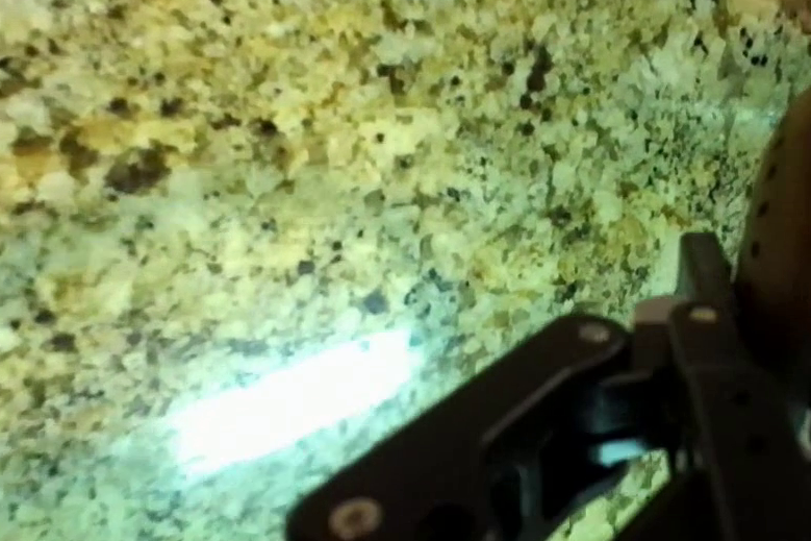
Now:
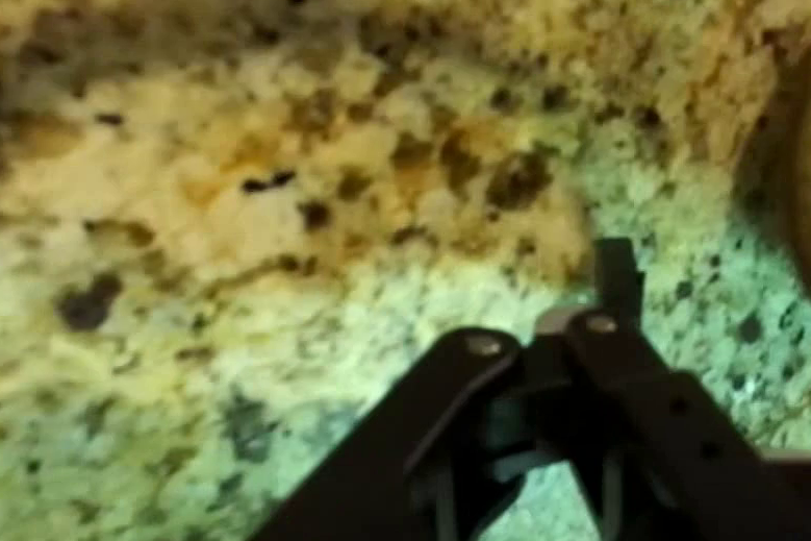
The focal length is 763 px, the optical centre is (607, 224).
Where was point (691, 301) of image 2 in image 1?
[313, 276]
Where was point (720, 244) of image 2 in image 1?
[341, 232]
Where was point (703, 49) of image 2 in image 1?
[317, 77]
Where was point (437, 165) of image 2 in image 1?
[54, 153]
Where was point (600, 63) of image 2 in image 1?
[214, 82]
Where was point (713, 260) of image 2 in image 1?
[334, 244]
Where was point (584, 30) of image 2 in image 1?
[198, 56]
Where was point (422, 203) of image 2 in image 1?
[39, 182]
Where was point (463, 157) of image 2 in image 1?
[80, 149]
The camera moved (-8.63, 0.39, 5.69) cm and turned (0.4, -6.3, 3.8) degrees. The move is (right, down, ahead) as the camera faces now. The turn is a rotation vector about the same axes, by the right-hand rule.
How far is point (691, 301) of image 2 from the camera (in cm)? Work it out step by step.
Same point in image 1: (313, 276)
Lens distortion: small
Without the rotation = (313, 276) rotated by (-0.4, 6.3, -3.8) degrees = (410, 295)
Parallax in x = 410 - 691 = -281 px
Pixels from centre = 410 - 607 = -197 px
Depth = (focal length * move right - pixels from centre * move ahead) / parallax = (763 * (-8.63) - (-197) * 5.69) / (-281) = (-6584.69 - (-1120.93)) / (-281) = -5463.76 / (-281) = 19.4 cm
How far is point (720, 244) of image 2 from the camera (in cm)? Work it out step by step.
Same point in image 1: (341, 232)
Lens distortion: small
Without the rotation = (341, 232) rotated by (-0.4, 6.3, -3.8) degrees = (433, 251)
Parallax in x = 433 - 720 = -287 px
Pixels from centre = 433 - 607 = -174 px
Depth = (focal length * move right - pixels from centre * move ahead) / parallax = (763 * (-8.63) - (-174) * 5.69) / (-287) = (-6584.69 - (-990.06)) / (-287) = -5594.63 / (-287) = 19.5 cm
